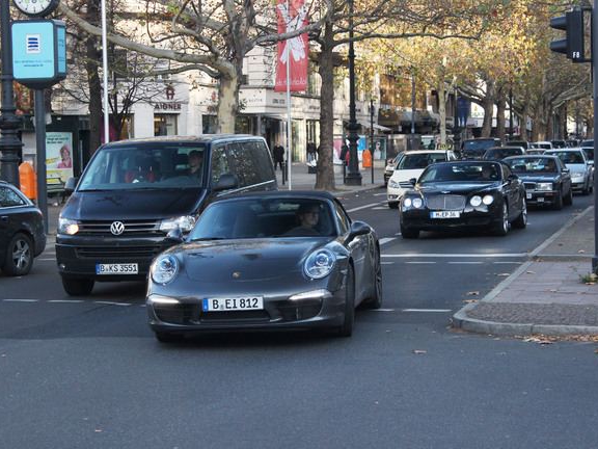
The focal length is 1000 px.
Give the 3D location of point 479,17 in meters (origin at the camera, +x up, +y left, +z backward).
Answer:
(7.30, -6.35, -35.17)

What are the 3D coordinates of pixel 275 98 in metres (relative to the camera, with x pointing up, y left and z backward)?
(7.24, 1.34, -57.21)

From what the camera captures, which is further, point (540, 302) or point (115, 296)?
point (115, 296)

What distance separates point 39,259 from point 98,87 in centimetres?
1457

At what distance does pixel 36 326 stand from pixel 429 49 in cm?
4443

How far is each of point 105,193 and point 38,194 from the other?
9.70 metres

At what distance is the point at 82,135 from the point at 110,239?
2615 centimetres

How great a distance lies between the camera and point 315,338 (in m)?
8.96

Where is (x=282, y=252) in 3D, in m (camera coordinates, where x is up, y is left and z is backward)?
(-0.24, 0.14, -8.78)

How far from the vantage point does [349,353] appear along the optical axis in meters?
8.22

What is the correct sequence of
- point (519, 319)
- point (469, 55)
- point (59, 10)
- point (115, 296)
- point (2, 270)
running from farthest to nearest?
point (469, 55) → point (59, 10) → point (2, 270) → point (115, 296) → point (519, 319)

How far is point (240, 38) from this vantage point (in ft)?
92.3

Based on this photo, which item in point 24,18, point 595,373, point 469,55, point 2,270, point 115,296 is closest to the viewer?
point 595,373

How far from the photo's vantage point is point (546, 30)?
47.8 metres

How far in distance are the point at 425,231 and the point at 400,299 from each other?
30.7ft

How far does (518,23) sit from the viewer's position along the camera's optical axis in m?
45.9

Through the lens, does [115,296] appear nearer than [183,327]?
No

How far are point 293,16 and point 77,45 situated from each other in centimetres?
834

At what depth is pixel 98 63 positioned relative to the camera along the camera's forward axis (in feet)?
93.6

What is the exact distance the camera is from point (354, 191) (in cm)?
3864

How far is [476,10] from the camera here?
104 ft

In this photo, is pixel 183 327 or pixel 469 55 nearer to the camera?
pixel 183 327

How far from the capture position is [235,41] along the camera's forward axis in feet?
91.5
